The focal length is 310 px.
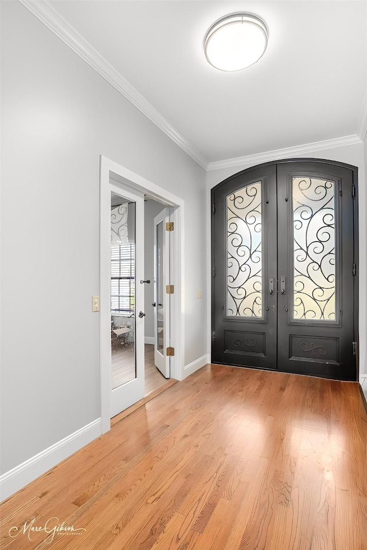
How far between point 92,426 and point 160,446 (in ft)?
1.72

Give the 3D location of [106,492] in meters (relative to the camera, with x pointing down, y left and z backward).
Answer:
(1.22, 0.43, -1.77)

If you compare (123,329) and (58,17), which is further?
(123,329)

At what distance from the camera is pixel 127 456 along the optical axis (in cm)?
213

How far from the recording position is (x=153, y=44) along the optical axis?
7.36ft

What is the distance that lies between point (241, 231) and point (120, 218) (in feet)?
6.38

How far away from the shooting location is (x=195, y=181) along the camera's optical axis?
424 centimetres

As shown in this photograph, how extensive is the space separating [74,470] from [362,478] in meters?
1.76

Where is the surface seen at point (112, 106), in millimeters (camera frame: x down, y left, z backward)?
(-1397, 586, -2602)

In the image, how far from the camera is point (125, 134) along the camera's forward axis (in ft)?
9.04

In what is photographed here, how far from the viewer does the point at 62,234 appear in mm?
2080

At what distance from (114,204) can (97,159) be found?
1.87 ft

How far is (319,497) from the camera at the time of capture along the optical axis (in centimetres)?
173

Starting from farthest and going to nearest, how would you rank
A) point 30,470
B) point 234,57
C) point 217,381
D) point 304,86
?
point 217,381 → point 304,86 → point 234,57 → point 30,470

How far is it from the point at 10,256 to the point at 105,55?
1712mm

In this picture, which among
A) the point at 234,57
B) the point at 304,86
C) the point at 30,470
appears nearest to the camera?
the point at 30,470

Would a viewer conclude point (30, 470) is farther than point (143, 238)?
No

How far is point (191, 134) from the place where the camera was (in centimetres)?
366

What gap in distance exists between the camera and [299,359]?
156 inches

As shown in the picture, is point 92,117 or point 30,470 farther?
point 92,117

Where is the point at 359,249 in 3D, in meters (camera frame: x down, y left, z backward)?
(-0.30, -2.06, -3.68)

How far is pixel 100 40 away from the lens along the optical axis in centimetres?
221

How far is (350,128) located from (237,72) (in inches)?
68.7
